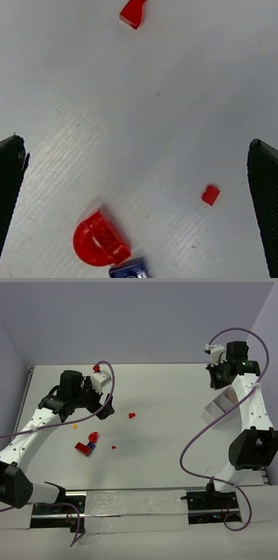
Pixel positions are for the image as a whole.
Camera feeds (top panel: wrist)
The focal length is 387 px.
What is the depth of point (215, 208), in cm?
35.3
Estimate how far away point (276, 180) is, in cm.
11.5
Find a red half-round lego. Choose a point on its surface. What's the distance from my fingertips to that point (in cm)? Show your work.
Where the fingertips would meet: at (134, 144), depth ≈ 14.9 cm
Red half-round lego: at (97, 239), depth ≈ 33.0 cm
Forward = object depth - fingertip depth = 33.0 - 14.9 = 18.1 cm
Right of the fingertips ≈ -3.8 cm
Down from the fingertips ≈ 10.3 cm
Total distance = √(forward² + right² + down²) = √(18.1² + (-3.8)² + 10.3²) = 21.2 cm
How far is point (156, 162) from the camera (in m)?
0.354
